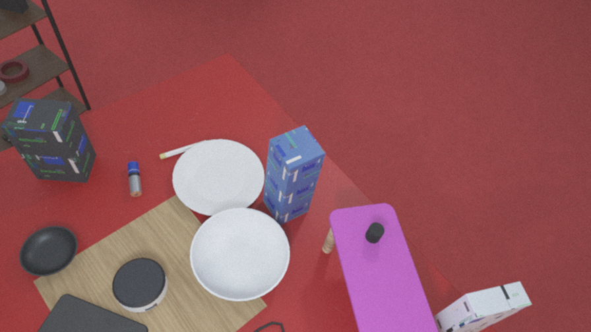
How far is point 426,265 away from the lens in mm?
836

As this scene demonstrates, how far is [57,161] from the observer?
2.584 feet

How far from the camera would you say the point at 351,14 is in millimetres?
2535

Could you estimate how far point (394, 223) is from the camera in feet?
2.476

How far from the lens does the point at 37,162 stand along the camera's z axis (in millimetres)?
791

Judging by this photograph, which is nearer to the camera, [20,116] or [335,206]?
[20,116]

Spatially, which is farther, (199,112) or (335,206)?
(199,112)

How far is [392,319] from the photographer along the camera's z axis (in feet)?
2.175

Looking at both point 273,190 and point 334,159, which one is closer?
point 273,190

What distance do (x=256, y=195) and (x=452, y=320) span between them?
0.407 meters

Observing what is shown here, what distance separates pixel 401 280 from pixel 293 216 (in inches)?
9.53

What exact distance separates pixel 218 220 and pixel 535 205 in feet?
5.444

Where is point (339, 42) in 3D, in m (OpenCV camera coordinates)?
(0.239, -0.674, 2.390)

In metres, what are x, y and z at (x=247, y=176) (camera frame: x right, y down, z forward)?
(-0.098, 0.022, 0.890)

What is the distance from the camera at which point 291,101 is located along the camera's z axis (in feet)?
6.940

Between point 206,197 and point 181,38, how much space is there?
163.7cm

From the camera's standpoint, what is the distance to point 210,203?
845 millimetres
